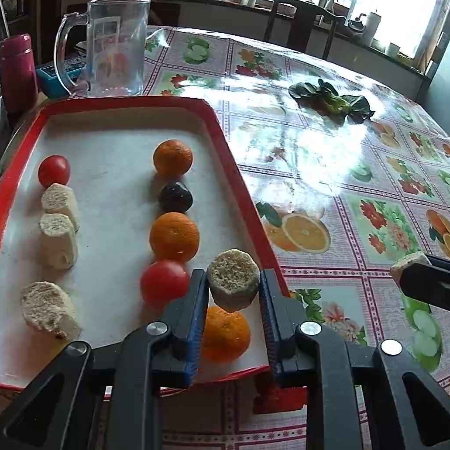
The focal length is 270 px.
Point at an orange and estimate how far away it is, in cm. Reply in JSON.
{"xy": [174, 237], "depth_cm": 17.1}
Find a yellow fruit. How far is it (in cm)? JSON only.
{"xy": [305, 231], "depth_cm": 24.0}
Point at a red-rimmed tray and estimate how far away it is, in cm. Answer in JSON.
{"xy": [108, 139], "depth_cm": 26.8}
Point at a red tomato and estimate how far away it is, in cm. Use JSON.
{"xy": [55, 170], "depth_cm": 19.4}
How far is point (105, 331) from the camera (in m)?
0.143
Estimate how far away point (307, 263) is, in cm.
21.5
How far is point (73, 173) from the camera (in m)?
0.226
